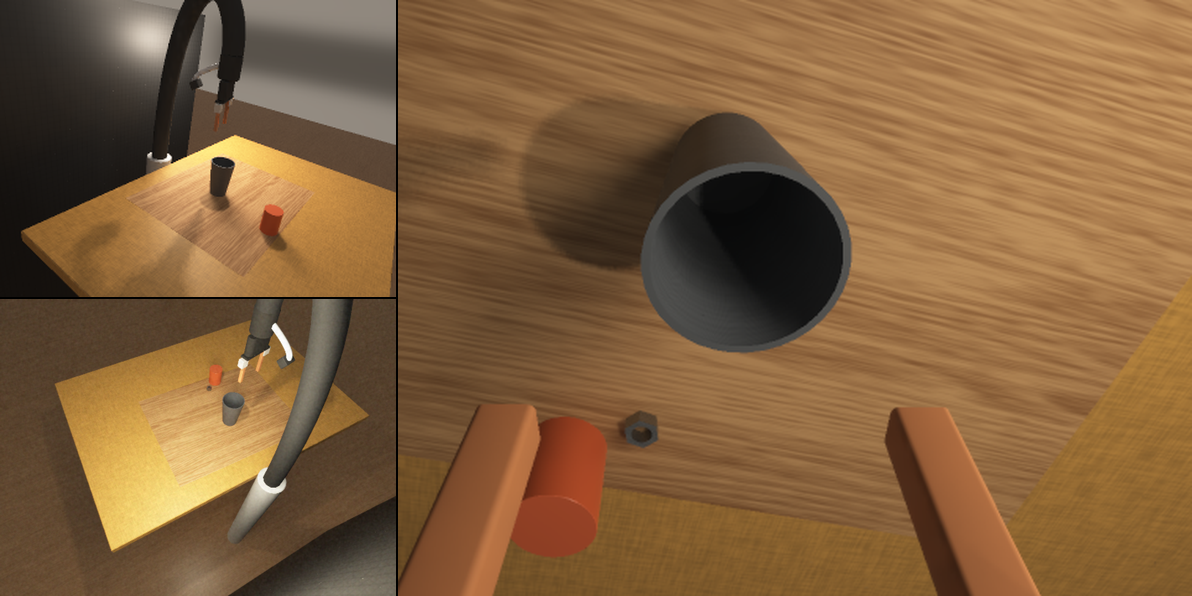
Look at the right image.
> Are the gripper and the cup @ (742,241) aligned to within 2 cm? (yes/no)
No.
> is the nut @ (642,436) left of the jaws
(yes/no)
Yes.
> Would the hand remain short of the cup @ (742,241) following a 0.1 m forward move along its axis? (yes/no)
Yes.
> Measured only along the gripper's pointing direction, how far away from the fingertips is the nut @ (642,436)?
21.4 cm forward.
